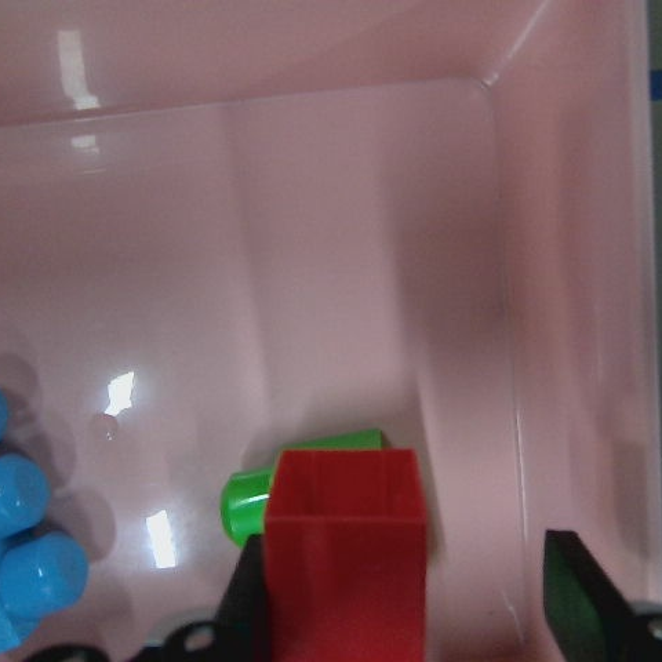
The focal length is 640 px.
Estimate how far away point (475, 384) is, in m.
0.237
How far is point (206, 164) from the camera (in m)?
0.226
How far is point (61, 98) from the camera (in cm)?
20.3
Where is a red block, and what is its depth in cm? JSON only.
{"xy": [346, 520], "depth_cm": 13.9}
